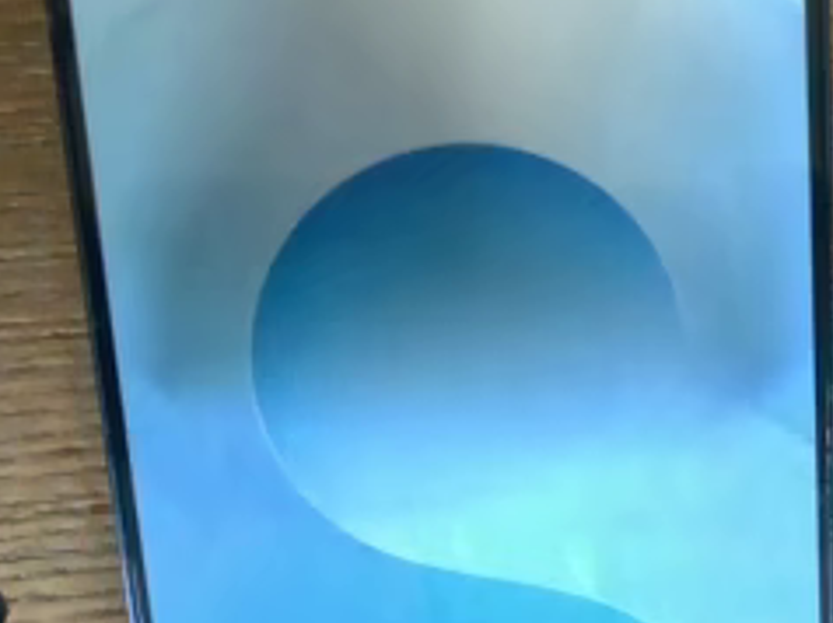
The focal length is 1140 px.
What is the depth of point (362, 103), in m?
0.113
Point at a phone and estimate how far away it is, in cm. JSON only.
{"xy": [439, 75], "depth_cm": 11.3}
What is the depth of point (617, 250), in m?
0.116
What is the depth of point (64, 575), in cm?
13.1
